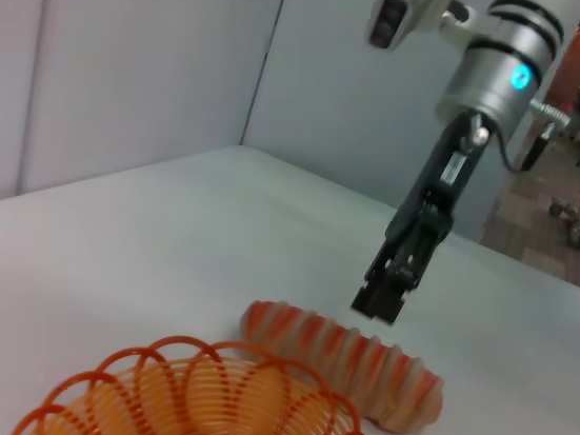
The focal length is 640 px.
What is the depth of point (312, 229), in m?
0.66
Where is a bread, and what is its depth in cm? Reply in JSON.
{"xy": [347, 358], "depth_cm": 38.9}
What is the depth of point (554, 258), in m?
2.67
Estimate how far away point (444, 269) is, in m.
0.67
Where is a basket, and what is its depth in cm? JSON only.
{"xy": [191, 429], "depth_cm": 31.9}
